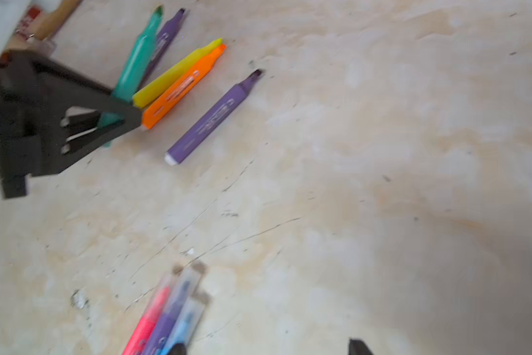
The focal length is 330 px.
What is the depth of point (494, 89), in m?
0.24
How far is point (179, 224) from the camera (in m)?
0.30
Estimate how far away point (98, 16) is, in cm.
49.2
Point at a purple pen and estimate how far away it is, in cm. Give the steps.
Location: (234, 96)
Edge pixels: (168, 163), (261, 69)
Size in the image = sqrt((261 - 168)^2 + (163 - 69)^2) = 132 px
True size ≈ 12.7 cm
Distance from the camera = focal length * true size / size in the image = 330 * 12.7 / 132 = 31.8 cm
